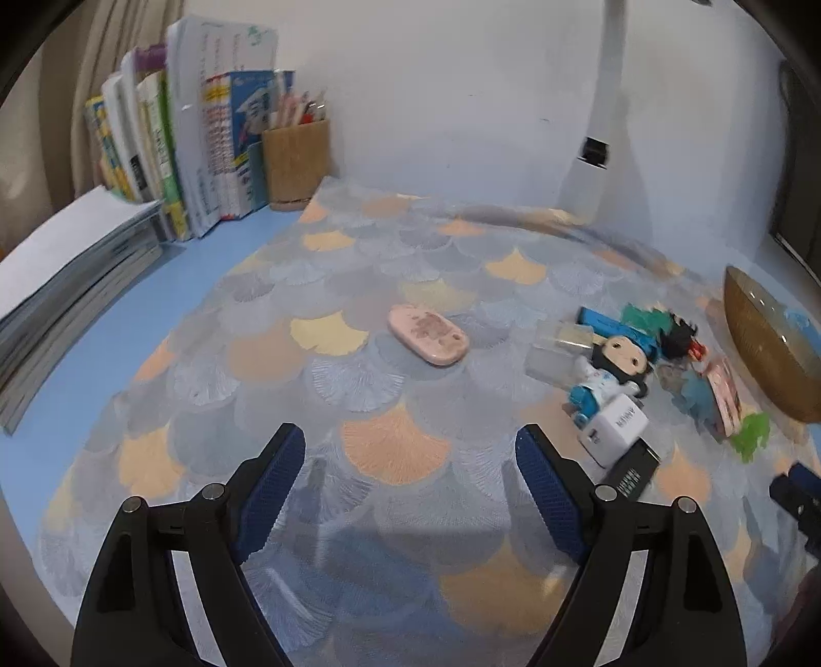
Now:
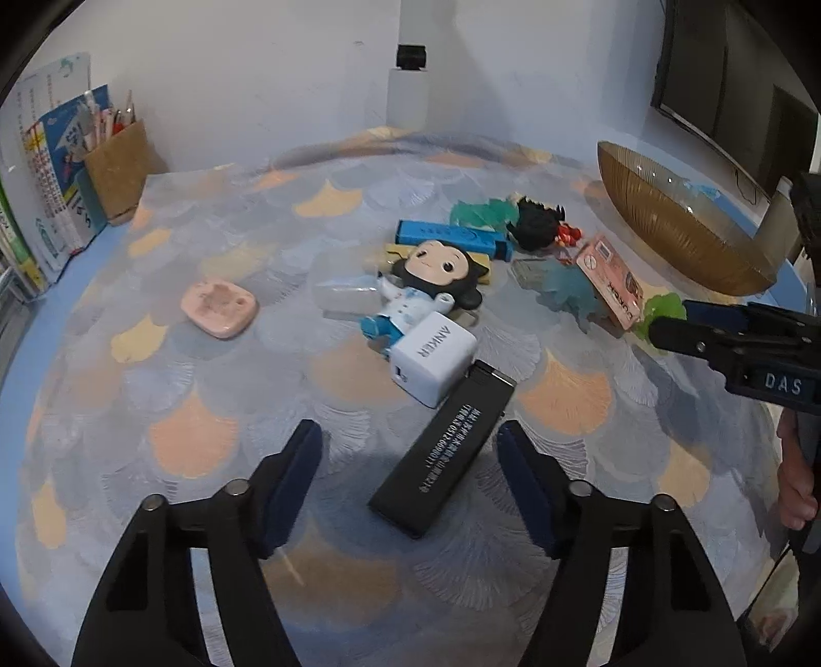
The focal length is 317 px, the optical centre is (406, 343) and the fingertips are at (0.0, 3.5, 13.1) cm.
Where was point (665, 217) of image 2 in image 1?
[768, 347]
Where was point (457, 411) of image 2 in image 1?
[625, 472]
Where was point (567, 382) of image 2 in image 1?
[685, 470]
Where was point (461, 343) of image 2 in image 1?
[641, 423]
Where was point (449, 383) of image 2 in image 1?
[626, 451]
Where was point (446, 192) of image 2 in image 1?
[611, 289]
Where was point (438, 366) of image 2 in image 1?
[628, 436]
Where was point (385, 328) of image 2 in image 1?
[586, 398]
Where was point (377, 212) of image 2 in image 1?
[558, 292]
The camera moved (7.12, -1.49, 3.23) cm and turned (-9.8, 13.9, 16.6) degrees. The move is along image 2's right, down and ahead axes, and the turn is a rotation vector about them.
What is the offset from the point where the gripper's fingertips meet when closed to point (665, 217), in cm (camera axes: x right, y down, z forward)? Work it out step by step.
Match in image 1: (768, 347)
Lens distortion: too large to triangulate
Estimated depth ≈ 18.0 cm
Right of the camera ≈ 21.3 cm
Down from the camera ≈ -10.3 cm
Offset = (right, down, depth) - fingertips = (21.3, -10.3, 18.0) - (0.0, 3.5, 13.1) = (21.3, -13.8, 4.9) cm
If I closed now, would that point be between the fingertips? no
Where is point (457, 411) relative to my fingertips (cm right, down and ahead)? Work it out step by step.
Match in image 1: (625, 472)
Lens distortion: too large to triangulate
Estimated depth ≈ 12.6 cm
Right of the camera = (x - centre x) * depth / focal length = (457 - 406) * 12.6 / 317 = 2.0 cm
Down from the camera = (y - centre y) * depth / focal length = (411 - 343) * 12.6 / 317 = 2.7 cm
Offset = (right, down, depth) - fingertips = (2.0, 2.7, 12.6) - (0.0, 3.5, 13.1) = (2.0, -0.8, -0.5) cm
If I closed now, would that point be between the fingertips? maybe
